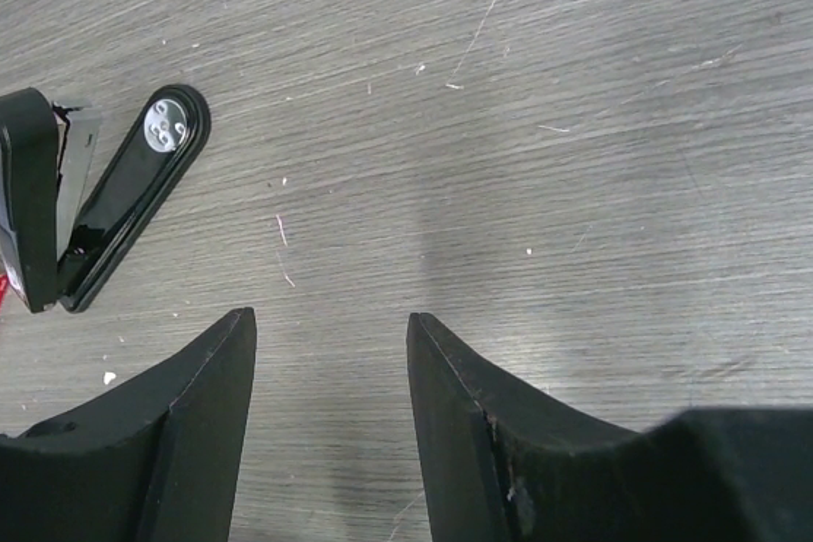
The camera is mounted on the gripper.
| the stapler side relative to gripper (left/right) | left |
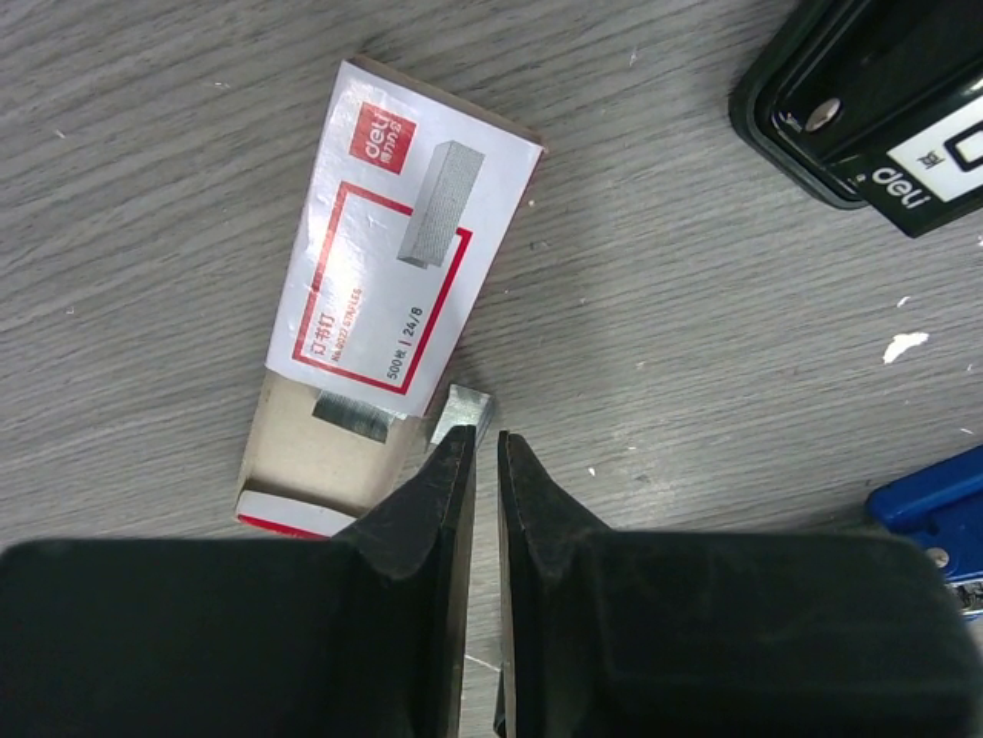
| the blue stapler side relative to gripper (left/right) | right |
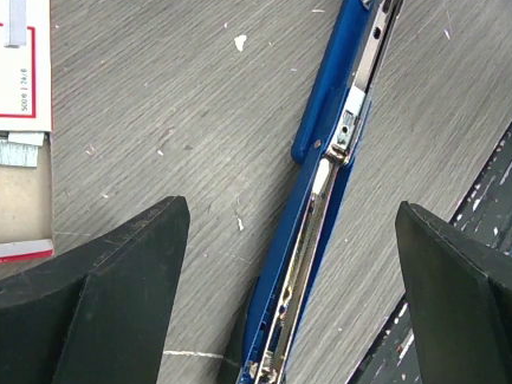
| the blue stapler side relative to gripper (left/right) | left |
